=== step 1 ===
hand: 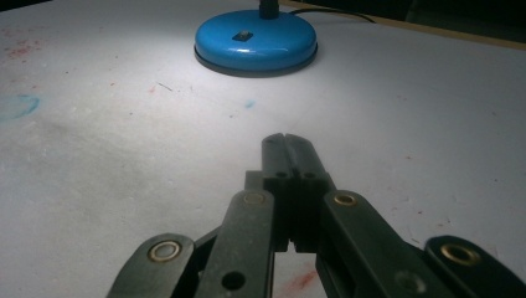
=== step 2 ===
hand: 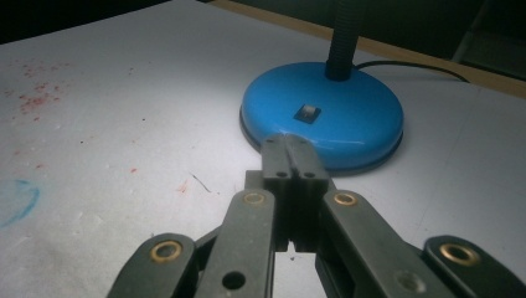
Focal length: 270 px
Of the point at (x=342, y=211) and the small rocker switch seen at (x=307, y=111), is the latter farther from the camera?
Yes

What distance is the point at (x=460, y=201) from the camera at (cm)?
18.4 cm

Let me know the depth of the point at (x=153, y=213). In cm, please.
17.4 cm

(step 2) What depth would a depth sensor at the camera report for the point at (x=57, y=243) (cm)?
15.8 cm

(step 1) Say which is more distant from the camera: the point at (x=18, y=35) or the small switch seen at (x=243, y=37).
The point at (x=18, y=35)

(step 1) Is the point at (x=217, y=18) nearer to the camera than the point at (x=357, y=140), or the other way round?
The point at (x=357, y=140)

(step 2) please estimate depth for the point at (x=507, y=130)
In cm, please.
24.0 cm

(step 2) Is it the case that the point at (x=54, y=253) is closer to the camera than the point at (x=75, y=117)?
Yes

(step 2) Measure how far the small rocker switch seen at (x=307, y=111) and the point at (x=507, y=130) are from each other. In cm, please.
18.8 cm

